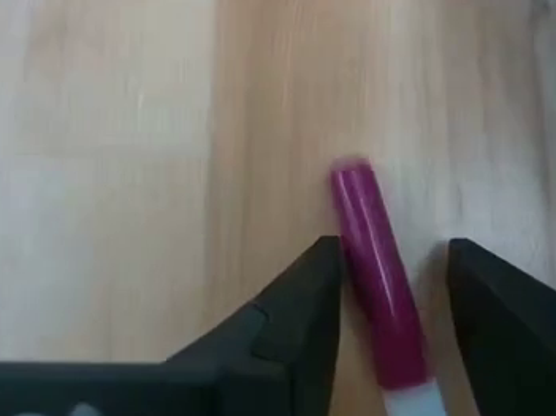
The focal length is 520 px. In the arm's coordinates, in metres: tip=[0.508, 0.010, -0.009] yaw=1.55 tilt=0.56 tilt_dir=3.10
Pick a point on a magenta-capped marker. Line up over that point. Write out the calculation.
Magenta-capped marker: pixel (377, 294)
Spot straight below the gripper: (396, 255)
Offset right in the image ≈ -0.005 m
Offset up in the image ≈ -0.008 m
Image right, in the arm's axes = (cos(yaw), sin(yaw)) = (cos(1.55), sin(1.55)) = (0.021, 1.000)
Image up, in the arm's axes = (-sin(yaw), cos(yaw)) = (-1.000, 0.021)
Move = offset right × image right + offset up × image up = -0.005 × (0.021, 1.000) + (-0.008) × (-1.000, 0.021) = (0.008, -0.005) m
New position = tip + move = (0.508, 0.010) + (0.008, -0.005) = (0.516, 0.005) m
Length of the move = √(0.008² + (-0.005)²) = 0.009 m
Already lined up (within 0.02 m)? 0.009 < 0.02, so yes
